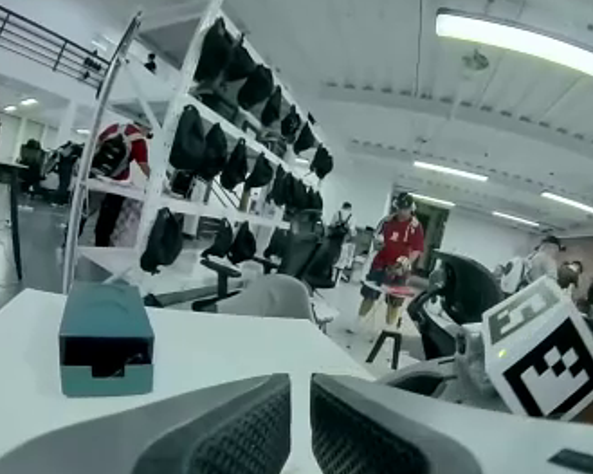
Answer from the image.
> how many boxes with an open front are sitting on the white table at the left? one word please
one
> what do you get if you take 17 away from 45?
45 minus 17 is 28.
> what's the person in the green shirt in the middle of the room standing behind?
the shirt is actually red, and they're standing behind a small stand or table.
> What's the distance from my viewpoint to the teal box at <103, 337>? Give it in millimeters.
355 millimeters
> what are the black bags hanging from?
they're hanging from a tall white rack.
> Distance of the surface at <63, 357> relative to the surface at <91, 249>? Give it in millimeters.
1271 millimeters
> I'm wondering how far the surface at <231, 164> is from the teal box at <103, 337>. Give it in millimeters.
1081 millimeters
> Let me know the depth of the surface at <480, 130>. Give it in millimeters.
2996 millimeters
